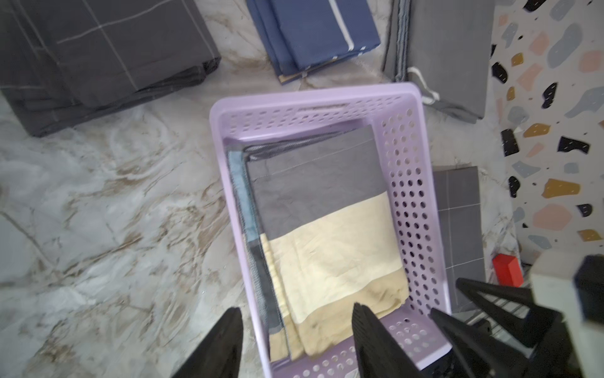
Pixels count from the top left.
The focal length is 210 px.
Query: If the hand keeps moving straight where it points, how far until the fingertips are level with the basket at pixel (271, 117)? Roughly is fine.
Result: 18 centimetres
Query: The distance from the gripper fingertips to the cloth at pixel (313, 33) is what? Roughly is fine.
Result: 32 centimetres
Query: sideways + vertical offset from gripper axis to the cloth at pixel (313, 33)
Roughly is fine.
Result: 2 centimetres right and 14 centimetres up
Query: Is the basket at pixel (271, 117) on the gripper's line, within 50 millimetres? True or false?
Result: false
